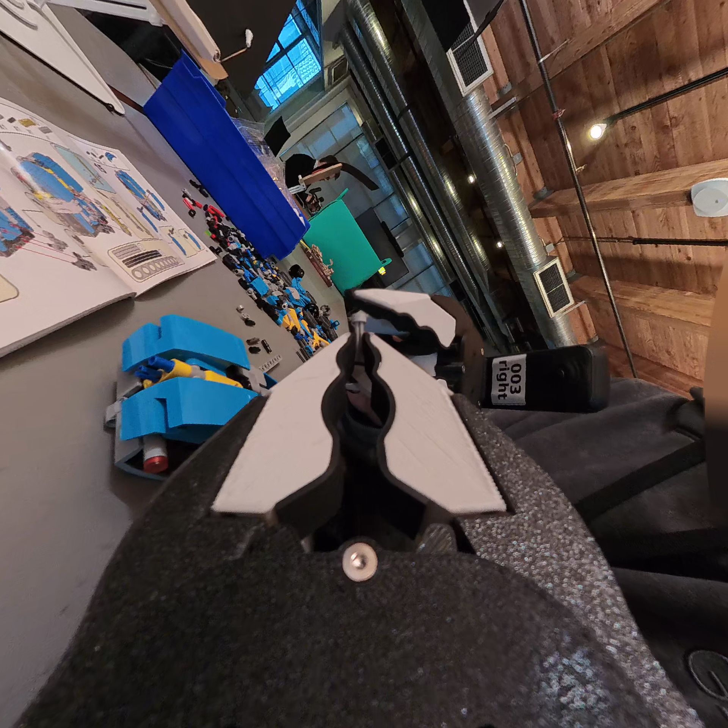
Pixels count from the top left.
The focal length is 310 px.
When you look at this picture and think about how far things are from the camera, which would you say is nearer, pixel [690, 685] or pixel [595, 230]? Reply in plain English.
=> Looks like pixel [690, 685].
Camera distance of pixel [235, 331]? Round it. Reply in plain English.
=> I'd estimate 1 foot.
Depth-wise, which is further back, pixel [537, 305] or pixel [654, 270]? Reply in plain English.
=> Pixel [537, 305], it's more distant.
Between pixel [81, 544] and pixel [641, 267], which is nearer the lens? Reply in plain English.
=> Pixel [81, 544] sits closer.
